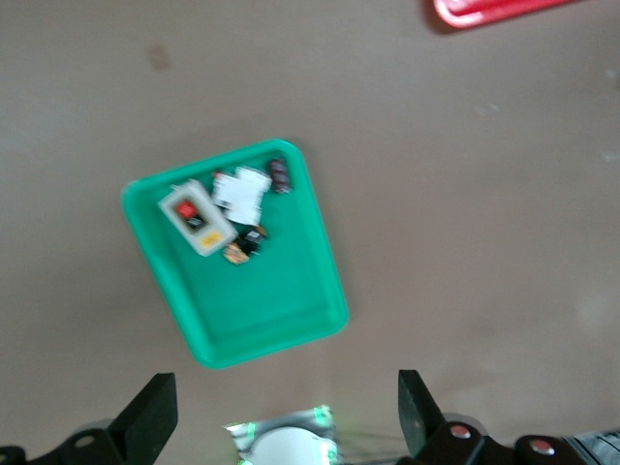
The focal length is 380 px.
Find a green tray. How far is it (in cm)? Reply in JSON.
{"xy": [269, 304], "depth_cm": 63.2}
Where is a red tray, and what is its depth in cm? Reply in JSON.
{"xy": [463, 19], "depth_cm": 51.4}
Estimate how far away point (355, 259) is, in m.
0.624
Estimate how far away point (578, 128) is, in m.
0.595
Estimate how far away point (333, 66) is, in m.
0.526
